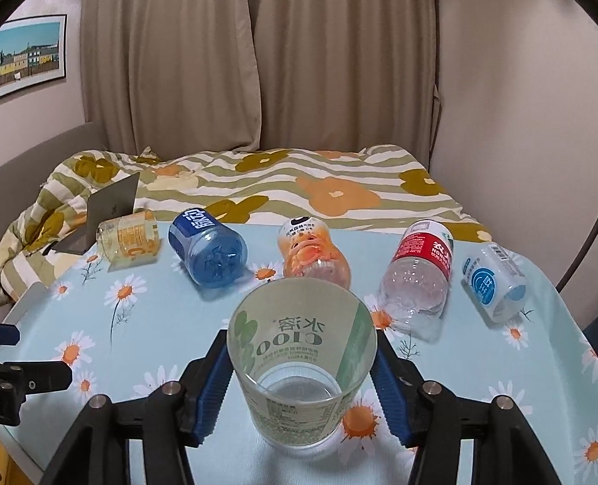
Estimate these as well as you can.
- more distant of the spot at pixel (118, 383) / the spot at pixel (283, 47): The spot at pixel (283, 47).
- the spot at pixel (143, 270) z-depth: 29.7 cm.
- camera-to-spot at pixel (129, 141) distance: 140.0 cm.
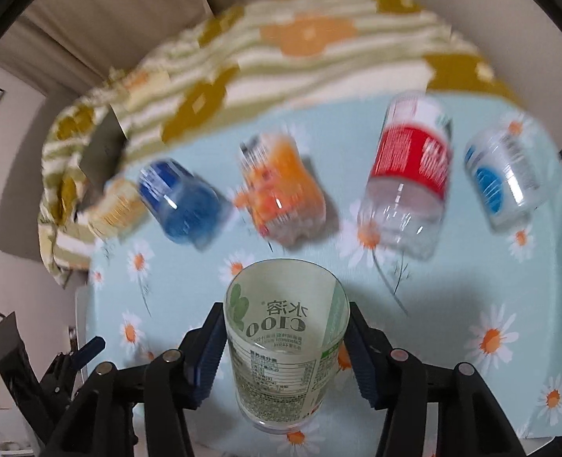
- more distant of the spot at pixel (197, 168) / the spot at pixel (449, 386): The spot at pixel (197, 168).
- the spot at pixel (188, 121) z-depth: 61.3 cm.
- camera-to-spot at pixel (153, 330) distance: 25.2 cm.
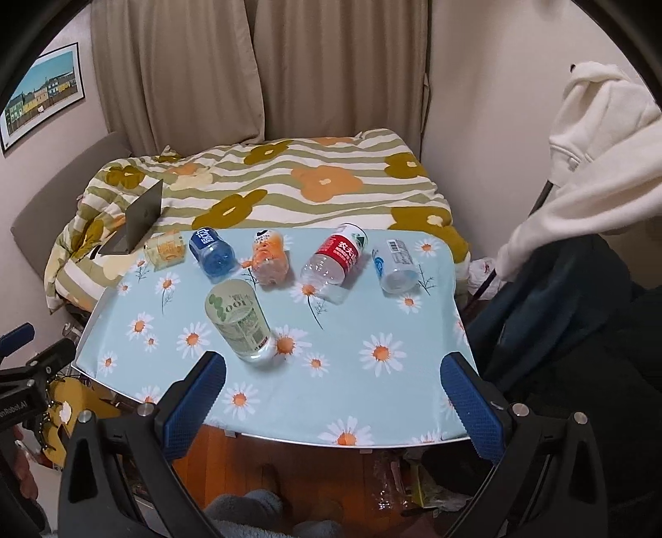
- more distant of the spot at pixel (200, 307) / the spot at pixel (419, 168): The spot at pixel (419, 168).
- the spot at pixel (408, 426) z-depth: 26.9 cm.
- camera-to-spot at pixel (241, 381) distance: 31.4 cm.
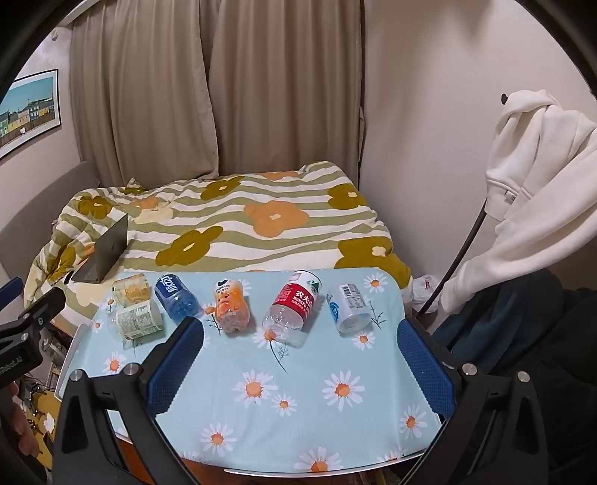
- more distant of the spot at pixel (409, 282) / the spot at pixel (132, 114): The spot at pixel (132, 114).
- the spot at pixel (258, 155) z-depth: 146.8 cm.
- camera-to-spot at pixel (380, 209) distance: 125.4 cm.
